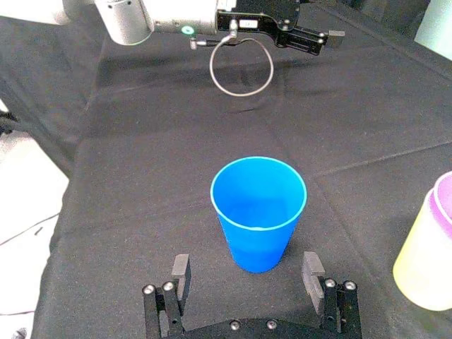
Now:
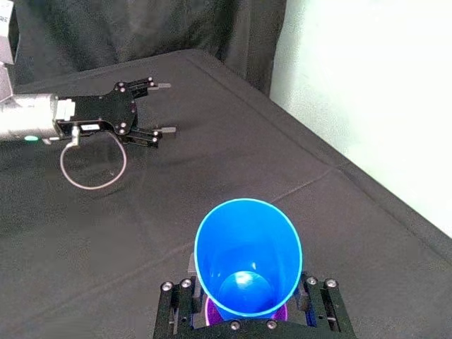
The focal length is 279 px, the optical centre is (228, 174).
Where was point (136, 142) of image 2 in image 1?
[295, 45]
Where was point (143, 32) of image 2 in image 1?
out of view
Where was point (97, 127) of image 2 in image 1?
[255, 25]
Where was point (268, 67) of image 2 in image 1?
[413, 21]
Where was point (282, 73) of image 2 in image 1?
[419, 38]
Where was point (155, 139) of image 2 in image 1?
[320, 40]
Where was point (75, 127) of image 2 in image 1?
[233, 21]
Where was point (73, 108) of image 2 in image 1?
[235, 0]
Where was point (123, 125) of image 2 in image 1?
[287, 21]
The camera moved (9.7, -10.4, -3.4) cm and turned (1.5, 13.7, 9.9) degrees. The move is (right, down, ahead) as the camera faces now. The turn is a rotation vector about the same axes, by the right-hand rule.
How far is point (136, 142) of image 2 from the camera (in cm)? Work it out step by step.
Match in image 1: (295, 45)
Lens distortion: small
With the camera's turn undone = (295, 45) rotated by (-1.5, -13.7, -9.9) degrees = (205, 52)
Disparity in y = 52 - 142 = -90 px
Pixels from centre = 52 - 174 = -122 px
Depth = (focal length × move down - pixels from centre × move ahead) / disparity = (279 × (-10.4) - (-122) × (-3.4)) / (-90) = (-2901.6 - 414.8) / (-90) = -3316.4 / (-90) = 36.8 cm
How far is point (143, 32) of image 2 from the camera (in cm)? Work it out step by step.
Match in image 1: out of view, so can't triangulate
Depth by eye ≈ 71.4 cm
